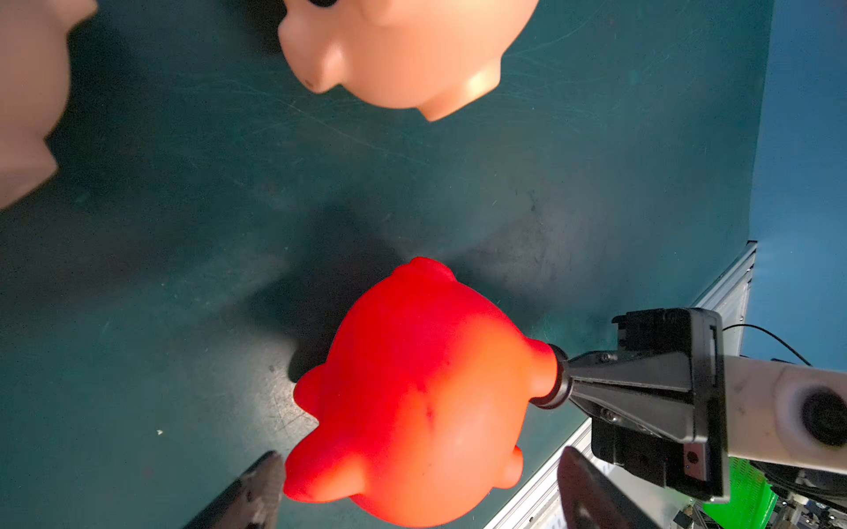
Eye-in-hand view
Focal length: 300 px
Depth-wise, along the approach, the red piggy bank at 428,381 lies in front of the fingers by 2 centimeters.
